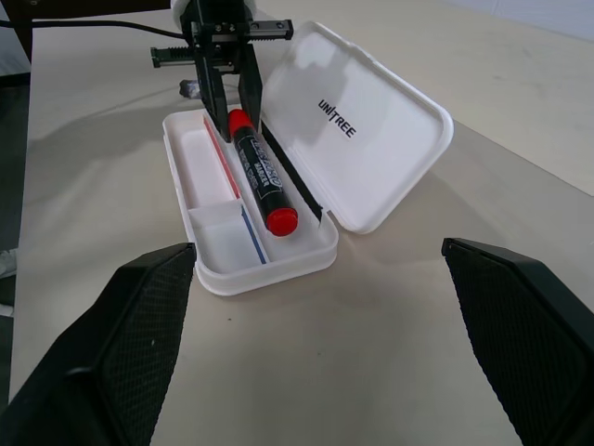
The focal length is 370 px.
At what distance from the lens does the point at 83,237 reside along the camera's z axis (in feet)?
0.808

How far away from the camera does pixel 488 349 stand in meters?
0.080

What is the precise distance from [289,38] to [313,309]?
0.224 metres

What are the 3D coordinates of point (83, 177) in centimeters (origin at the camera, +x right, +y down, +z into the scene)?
(-16.8, -3.6, 29.5)

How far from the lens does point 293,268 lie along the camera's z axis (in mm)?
216

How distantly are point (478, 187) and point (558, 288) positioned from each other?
255 mm

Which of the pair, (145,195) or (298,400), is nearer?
(298,400)

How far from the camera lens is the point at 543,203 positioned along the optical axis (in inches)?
11.09

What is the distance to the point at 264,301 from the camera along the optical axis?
0.210 metres

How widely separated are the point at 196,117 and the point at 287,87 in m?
0.086

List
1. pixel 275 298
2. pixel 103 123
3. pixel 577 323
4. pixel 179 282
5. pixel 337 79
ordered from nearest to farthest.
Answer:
pixel 577 323 < pixel 179 282 < pixel 275 298 < pixel 337 79 < pixel 103 123

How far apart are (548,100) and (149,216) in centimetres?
45.1

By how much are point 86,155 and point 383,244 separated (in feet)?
0.859

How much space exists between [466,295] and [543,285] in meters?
0.025

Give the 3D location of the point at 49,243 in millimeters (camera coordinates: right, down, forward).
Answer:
(-161, 15, 241)

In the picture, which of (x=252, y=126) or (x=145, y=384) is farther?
(x=252, y=126)

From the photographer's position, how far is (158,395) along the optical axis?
75 millimetres

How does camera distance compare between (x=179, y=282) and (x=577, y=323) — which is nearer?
(x=577, y=323)

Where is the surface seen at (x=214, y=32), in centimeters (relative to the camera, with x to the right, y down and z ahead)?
(-5.7, -14.1, 27.2)

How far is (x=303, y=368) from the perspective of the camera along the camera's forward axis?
0.180 m

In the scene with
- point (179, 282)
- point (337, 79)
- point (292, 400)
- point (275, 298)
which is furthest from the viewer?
point (337, 79)

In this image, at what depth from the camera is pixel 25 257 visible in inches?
9.17

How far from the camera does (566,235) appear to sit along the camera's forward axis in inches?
10.06
